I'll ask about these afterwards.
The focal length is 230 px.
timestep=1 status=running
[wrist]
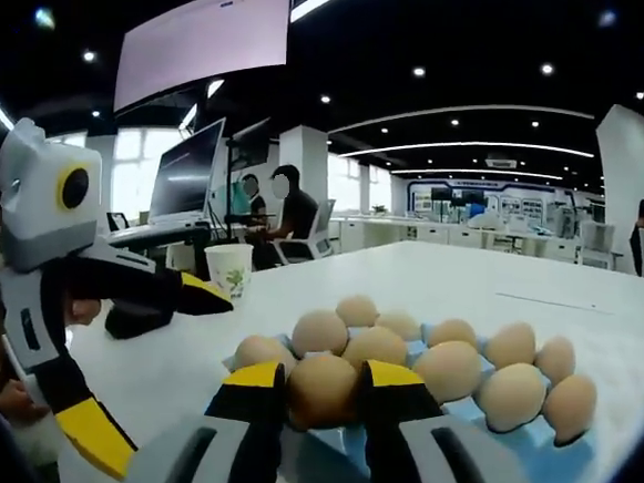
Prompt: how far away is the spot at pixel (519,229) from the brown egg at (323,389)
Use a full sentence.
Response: The 3D distance between the brown egg at (323,389) and the spot at pixel (519,229) comes to 3399 mm.

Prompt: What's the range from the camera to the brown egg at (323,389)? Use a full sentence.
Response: From the lens, the brown egg at (323,389) is about 97 mm away.

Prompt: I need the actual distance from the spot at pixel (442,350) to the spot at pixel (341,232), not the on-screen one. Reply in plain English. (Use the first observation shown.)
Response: Straight-line distance, the spot at pixel (442,350) to the spot at pixel (341,232): 3362 mm.

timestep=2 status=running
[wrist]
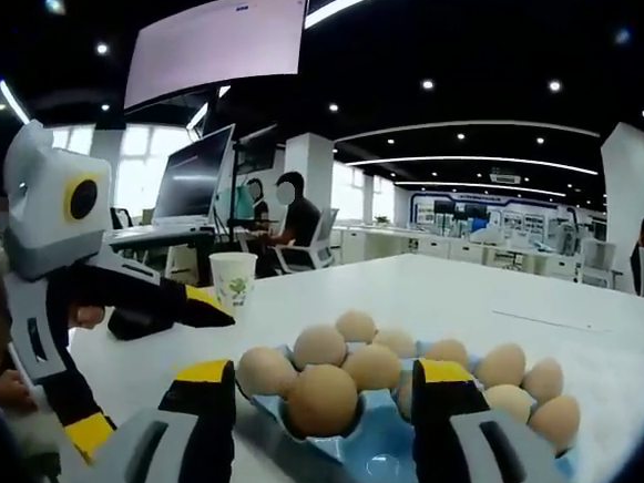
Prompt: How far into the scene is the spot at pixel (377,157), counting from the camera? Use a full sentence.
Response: The distance between the camera and the spot at pixel (377,157) comes out to 5389 mm.

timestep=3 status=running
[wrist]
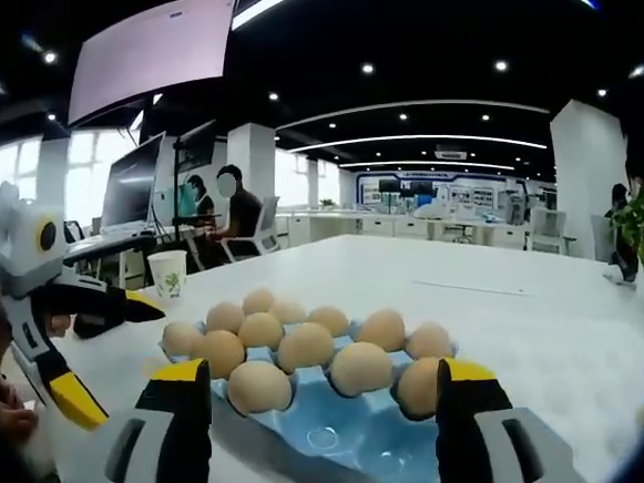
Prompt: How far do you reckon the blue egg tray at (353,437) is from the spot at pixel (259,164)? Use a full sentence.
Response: The distance separating the blue egg tray at (353,437) and the spot at pixel (259,164) is roughly 4639 mm.

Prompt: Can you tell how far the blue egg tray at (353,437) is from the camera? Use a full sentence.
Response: The estimated depth of the blue egg tray at (353,437) from the camera is 97 mm.

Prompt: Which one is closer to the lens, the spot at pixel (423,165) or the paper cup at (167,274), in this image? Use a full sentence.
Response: In the depth comparison of the spot at pixel (423,165) and the paper cup at (167,274), the closer one is the paper cup at (167,274).

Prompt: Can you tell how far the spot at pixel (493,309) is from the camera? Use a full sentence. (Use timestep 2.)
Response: The camera is separated from the spot at pixel (493,309) by 344 mm.

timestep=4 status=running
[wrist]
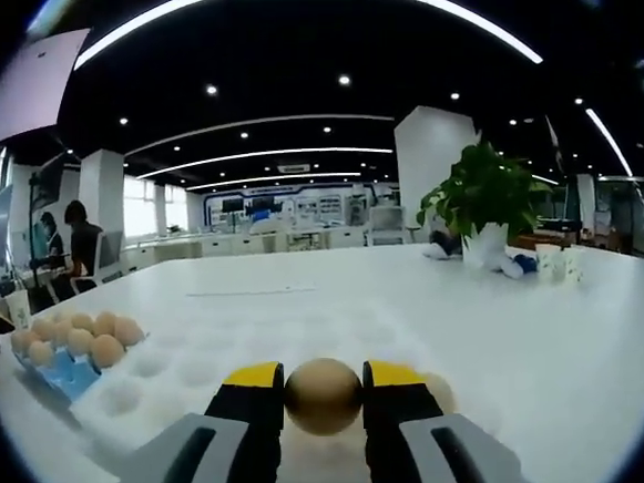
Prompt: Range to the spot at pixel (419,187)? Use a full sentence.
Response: Along the camera's viewing axis, the spot at pixel (419,187) is 3387 mm out.

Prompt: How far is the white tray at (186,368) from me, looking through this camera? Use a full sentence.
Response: Looking through the camera, the white tray at (186,368) is about 153 mm away.

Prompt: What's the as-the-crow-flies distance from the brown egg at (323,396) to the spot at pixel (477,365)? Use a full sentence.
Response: The Euclidean distance from the brown egg at (323,396) to the spot at pixel (477,365) measures 189 mm.

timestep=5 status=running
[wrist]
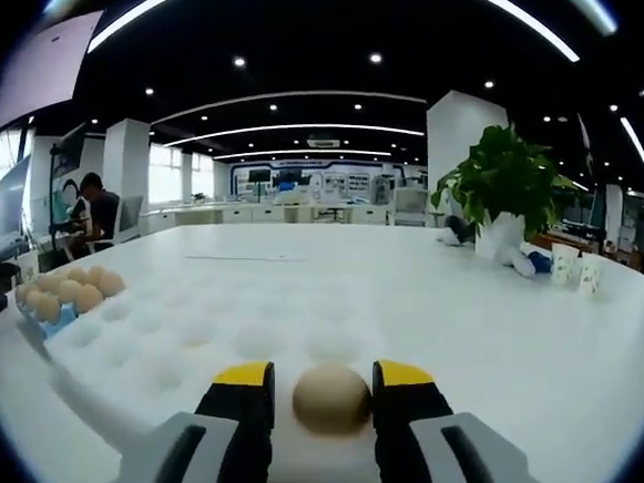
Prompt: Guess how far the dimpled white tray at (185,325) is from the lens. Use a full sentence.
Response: The estimated depth of the dimpled white tray at (185,325) from the camera is 165 mm.

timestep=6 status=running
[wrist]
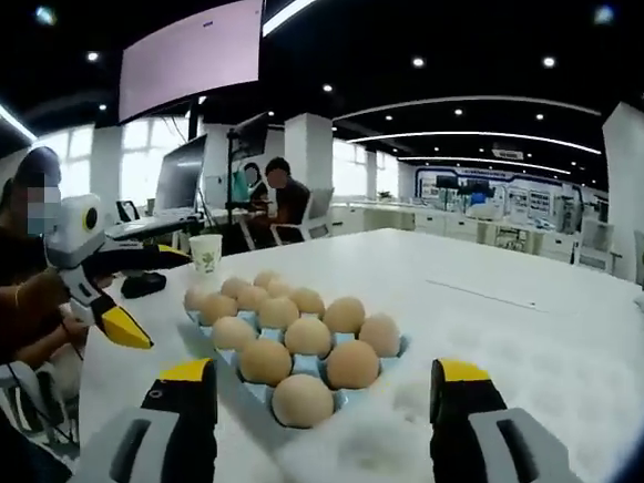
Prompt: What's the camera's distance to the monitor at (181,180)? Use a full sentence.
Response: In this image, the depth of the monitor at (181,180) is roughly 627 mm.

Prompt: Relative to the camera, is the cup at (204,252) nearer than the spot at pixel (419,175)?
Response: Yes

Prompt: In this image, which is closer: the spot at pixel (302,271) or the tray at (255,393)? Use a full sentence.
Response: Between the spot at pixel (302,271) and the tray at (255,393), the one closer to the camera is the tray at (255,393).

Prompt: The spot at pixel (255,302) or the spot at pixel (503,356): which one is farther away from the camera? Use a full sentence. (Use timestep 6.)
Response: Looking at the spot at pixel (255,302) and the spot at pixel (503,356), the one further back is the spot at pixel (255,302).

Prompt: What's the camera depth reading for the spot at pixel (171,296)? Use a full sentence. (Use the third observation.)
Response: In camera coordinates, the spot at pixel (171,296) has a depth of 319 mm.

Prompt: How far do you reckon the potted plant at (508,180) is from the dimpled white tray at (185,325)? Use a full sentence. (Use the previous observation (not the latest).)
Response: From the potted plant at (508,180) to the dimpled white tray at (185,325) it is 590 mm.

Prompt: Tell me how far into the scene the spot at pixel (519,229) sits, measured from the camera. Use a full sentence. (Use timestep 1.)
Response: Relative to the camera, the spot at pixel (519,229) sits at a depth of 2274 mm.

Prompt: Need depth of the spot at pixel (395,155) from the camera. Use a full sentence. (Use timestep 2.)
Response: The scene depth at the spot at pixel (395,155) is 5195 mm.

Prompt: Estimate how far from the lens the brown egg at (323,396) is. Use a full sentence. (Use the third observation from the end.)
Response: The distance from the camera to the brown egg at (323,396) is 83 mm.

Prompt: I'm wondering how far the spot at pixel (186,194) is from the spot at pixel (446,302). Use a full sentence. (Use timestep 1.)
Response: Taking depth into account, the spot at pixel (446,302) and the spot at pixel (186,194) are 586 mm apart.

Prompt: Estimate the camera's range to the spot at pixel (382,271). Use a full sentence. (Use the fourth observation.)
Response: The z-distance from the camera to the spot at pixel (382,271) is 596 mm.

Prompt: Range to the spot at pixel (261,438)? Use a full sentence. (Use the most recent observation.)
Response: The camera sees the spot at pixel (261,438) at a depth of 120 mm.

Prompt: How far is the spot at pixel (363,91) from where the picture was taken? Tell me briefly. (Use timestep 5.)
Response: The spot at pixel (363,91) sits 3473 mm from the camera.

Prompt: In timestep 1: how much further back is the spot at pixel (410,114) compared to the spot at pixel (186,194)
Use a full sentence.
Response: The additional distance from the camera to the spot at pixel (410,114), beyond the spot at pixel (186,194), is 3066 mm.

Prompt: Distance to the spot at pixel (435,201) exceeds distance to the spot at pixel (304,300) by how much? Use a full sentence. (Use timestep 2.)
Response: Subtracting the depth of the spot at pixel (304,300) from that of the spot at pixel (435,201) gives 4865 mm.

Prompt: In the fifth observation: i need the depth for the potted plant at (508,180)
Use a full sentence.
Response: Along the camera's viewing axis, the potted plant at (508,180) is 371 mm out.

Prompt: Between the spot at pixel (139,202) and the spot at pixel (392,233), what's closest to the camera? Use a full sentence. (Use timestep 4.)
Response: Between the spot at pixel (139,202) and the spot at pixel (392,233), the lens is nearest to the spot at pixel (392,233).

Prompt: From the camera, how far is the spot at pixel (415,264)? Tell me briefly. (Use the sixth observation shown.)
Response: The depth of the spot at pixel (415,264) is 554 mm.

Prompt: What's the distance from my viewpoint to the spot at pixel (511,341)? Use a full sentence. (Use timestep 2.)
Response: The spot at pixel (511,341) is at a depth of 223 mm.

